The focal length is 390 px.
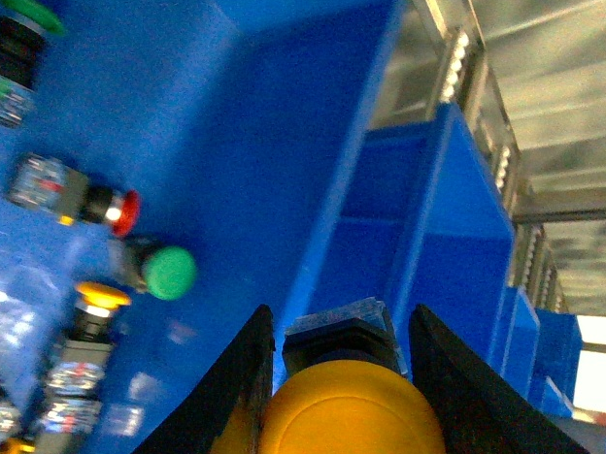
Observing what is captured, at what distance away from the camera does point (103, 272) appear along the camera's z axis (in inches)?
12.02

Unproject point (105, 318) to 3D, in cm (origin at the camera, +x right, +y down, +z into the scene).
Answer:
(-15.0, 7.0, 29.1)

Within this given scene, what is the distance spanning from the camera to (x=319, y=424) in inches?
2.76

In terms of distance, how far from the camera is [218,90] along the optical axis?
0.392 metres

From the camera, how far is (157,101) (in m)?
0.347

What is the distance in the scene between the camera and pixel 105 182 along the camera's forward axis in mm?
304

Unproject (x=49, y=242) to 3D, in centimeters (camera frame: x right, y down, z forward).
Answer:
(-18.3, 1.1, 27.7)

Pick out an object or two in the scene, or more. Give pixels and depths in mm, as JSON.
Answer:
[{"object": "yellow button", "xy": [351, 419], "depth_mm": 70}]

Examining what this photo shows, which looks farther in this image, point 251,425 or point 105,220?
point 105,220

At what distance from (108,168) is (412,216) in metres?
0.278

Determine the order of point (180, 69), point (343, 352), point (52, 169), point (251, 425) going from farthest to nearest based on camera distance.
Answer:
point (180, 69)
point (52, 169)
point (343, 352)
point (251, 425)

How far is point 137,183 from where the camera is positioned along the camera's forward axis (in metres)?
0.327

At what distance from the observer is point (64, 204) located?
260 millimetres

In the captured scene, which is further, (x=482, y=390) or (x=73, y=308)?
(x=73, y=308)

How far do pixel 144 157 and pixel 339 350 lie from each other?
297 millimetres

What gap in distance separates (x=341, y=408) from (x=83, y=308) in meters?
0.276

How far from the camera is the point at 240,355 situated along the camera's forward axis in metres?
0.076

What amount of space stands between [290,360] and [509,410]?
0.159 ft
